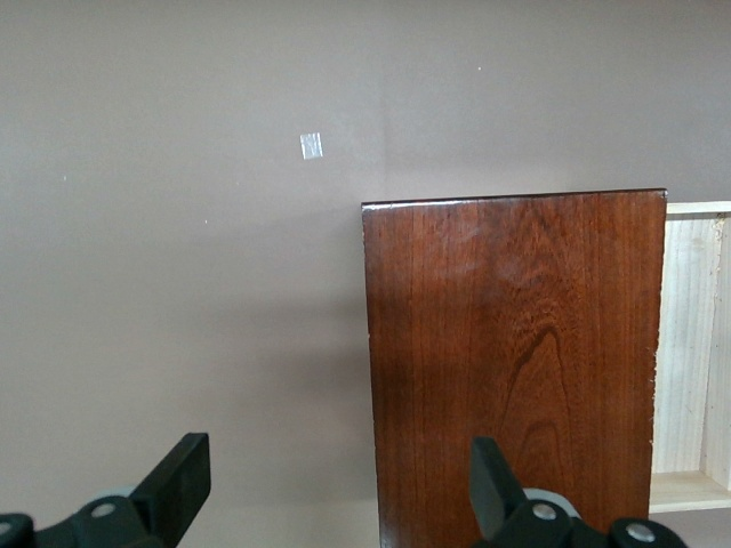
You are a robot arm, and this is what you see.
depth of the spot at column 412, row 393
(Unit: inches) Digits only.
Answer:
15.3
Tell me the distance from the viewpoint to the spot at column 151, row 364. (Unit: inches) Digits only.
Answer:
23.4
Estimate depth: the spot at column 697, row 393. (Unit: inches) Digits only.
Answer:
19.7
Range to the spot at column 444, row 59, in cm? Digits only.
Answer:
54.0
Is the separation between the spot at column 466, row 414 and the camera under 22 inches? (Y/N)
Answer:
Y
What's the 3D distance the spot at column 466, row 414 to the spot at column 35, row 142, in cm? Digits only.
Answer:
59.5
